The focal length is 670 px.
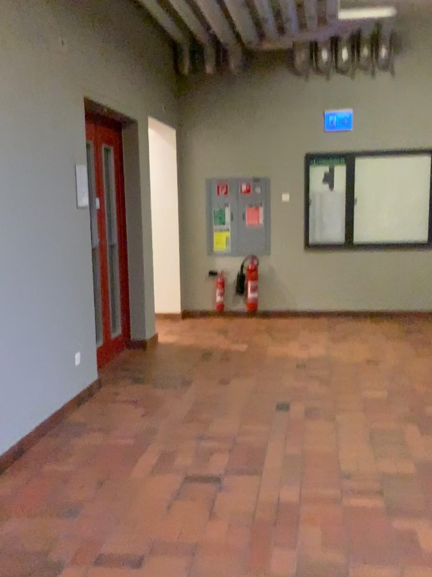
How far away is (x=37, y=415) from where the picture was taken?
4.14 m

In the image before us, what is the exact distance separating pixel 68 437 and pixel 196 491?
115 cm

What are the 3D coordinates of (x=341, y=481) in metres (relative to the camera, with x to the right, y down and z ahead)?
(0.66, 1.02, 3.48)

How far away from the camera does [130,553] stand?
2.78 metres

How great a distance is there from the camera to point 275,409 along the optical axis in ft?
15.6

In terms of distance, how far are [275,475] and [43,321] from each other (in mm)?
1728

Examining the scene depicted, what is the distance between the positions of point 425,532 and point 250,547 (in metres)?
0.79

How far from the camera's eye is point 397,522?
2997 mm

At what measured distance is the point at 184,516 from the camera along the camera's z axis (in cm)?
311

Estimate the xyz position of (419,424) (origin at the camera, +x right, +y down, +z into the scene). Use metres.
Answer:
(1.35, 0.90, 4.37)

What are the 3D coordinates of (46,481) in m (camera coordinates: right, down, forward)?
(-0.89, 1.02, 3.52)

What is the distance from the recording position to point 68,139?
15.1 feet

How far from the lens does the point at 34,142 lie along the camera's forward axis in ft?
13.2

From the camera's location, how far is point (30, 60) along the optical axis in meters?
3.99

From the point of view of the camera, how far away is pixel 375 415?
4584 millimetres
